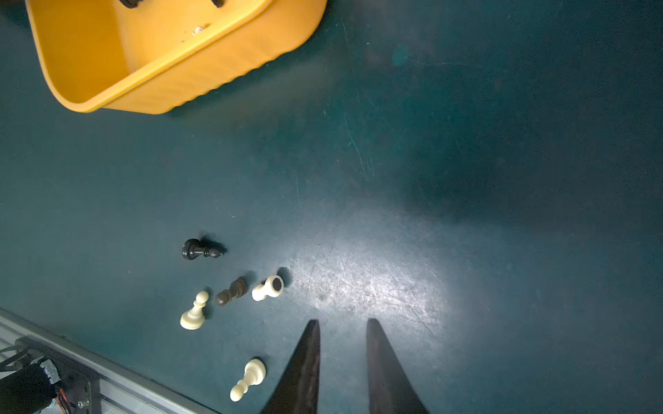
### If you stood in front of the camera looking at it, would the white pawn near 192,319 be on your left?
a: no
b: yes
a

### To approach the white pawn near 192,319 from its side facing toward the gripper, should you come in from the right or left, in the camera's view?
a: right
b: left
a

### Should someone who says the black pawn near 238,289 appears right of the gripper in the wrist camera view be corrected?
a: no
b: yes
b

